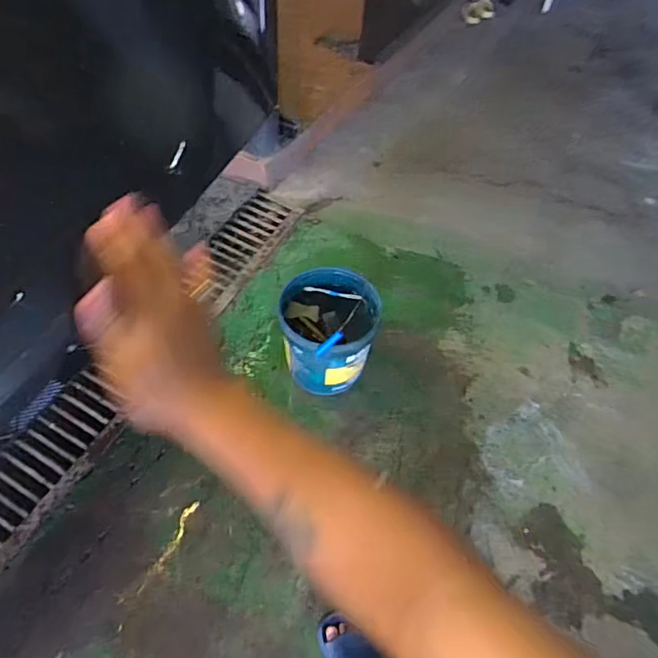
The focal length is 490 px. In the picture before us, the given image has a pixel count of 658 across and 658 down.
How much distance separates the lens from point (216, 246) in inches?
79.56

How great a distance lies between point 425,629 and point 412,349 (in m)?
1.576

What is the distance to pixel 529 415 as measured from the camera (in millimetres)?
1650

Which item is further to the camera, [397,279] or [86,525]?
[397,279]

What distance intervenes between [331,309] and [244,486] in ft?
3.833

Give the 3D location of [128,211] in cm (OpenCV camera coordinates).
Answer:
(-16.4, -9.6, 39.8)

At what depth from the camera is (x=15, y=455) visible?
1480 mm

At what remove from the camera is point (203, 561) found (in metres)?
1.322

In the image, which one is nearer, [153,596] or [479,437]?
[153,596]

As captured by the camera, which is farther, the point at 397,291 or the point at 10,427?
the point at 397,291

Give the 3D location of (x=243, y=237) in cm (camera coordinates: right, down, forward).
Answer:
(-37.6, -40.5, 214.8)

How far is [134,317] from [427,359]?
1532 millimetres

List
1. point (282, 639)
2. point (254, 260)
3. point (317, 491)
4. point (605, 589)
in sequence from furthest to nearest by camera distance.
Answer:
point (254, 260) → point (605, 589) → point (282, 639) → point (317, 491)

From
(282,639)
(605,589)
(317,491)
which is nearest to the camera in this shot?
(317,491)

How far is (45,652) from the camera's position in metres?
1.235

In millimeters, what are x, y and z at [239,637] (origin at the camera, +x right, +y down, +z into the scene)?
(-229, 789, 1249)

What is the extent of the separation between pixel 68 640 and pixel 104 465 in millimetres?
451

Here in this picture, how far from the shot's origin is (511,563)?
4.559ft

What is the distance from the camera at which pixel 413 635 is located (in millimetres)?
322

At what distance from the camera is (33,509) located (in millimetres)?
1425

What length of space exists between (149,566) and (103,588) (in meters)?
0.132

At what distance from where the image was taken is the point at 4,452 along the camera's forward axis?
1.470 meters

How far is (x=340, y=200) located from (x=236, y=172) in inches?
22.01
